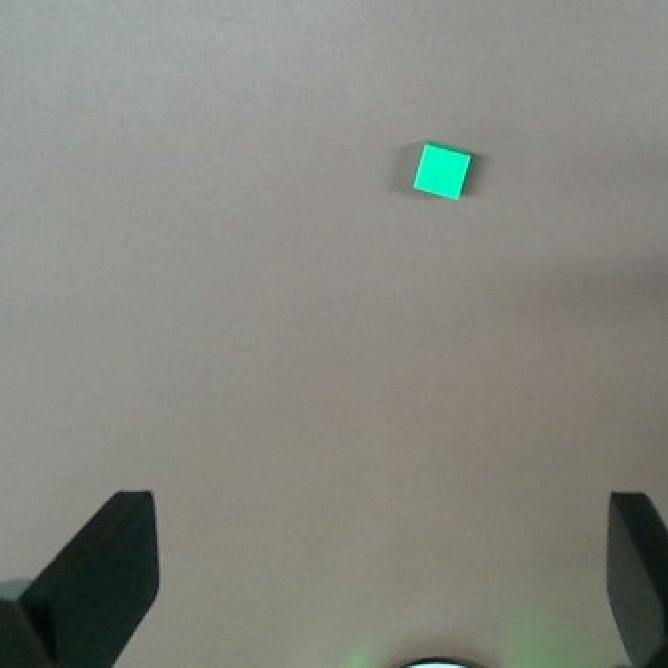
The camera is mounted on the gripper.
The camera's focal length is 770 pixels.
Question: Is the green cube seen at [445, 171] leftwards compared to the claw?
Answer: no

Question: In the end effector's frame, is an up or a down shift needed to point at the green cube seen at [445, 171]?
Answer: To aim directly at the green cube seen at [445, 171], the end effector must shift, in its own frame, up.

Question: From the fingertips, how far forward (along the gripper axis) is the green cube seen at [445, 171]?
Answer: Depth-wise, along the approach, the green cube seen at [445, 171] lies in front of the fingers by 16.5 inches.

